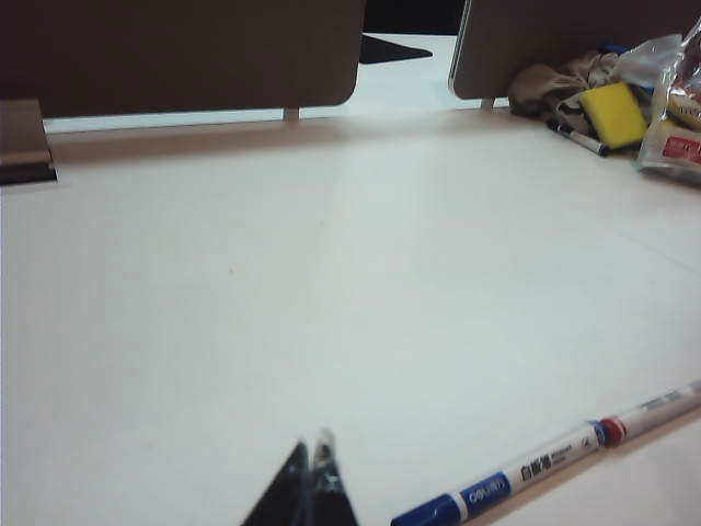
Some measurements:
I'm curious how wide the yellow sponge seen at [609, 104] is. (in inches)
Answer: Roughly 2.9 in.
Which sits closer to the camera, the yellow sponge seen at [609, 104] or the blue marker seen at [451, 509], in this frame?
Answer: The blue marker.
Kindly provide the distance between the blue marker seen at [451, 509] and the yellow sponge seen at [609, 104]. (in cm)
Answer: Roughly 74.1 cm.
